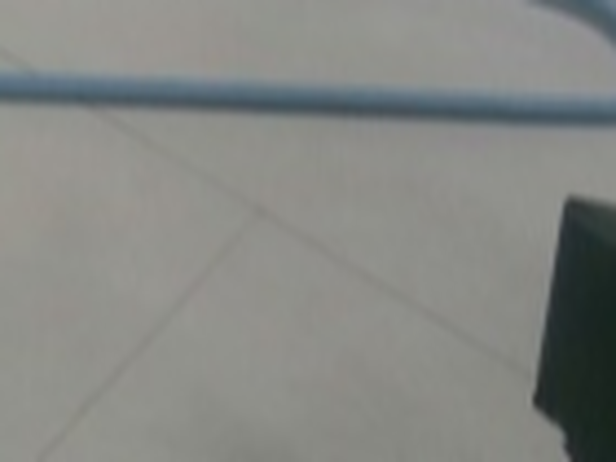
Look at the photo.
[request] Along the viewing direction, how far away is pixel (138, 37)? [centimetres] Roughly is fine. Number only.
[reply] 20
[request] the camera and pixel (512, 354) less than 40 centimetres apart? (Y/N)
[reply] Y
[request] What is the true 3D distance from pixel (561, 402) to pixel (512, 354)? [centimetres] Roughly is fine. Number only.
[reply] 6
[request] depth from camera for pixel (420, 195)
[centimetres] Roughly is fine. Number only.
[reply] 18
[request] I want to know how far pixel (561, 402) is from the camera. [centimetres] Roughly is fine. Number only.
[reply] 10
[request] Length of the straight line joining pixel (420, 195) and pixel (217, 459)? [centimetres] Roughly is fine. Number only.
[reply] 6
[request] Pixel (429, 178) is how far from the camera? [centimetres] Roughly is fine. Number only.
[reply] 18
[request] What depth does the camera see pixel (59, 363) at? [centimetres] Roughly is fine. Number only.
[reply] 16
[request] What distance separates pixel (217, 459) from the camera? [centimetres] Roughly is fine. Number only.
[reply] 15
